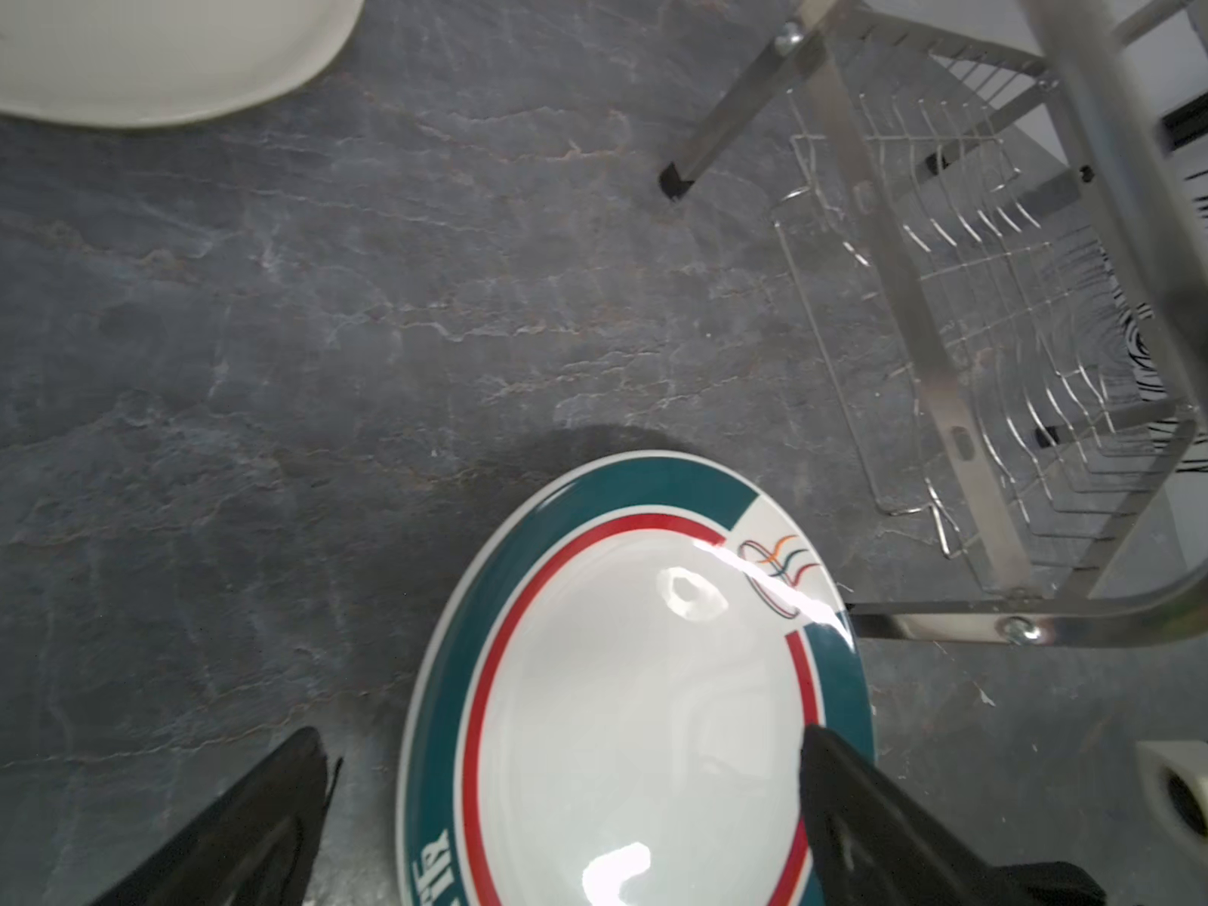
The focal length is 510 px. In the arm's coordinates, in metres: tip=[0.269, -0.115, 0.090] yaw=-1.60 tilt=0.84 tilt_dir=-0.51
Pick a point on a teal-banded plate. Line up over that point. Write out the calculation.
Teal-banded plate: pixel (639, 655)
Spot straight below the gripper: (456, 696)
Offset right in the picture ≈ 0.073 m
Offset up in the picture ≈ 0.006 m
Picture right, in the arm's axes = (cos(yaw), sin(yaw)) = (cos(-1.60), sin(-1.60)) = (-0.029, -1.000)
Picture up, in the arm's axes = (-sin(yaw), cos(yaw)) = (1.000, -0.029)
Move = offset right · picture right + offset up · picture up = 0.073 · (-0.029, -1.000) + 0.006 · (1.000, -0.029) = (0.004, -0.073) m
New position = tip + move = (0.269, -0.115) + (0.004, -0.073) = (0.273, -0.188) m
Distance to move = √(0.004² + (-0.073)²) = 0.073 m
Lined up before the move (within 0.02 m)? 0.073 ≥ 0.02, so no
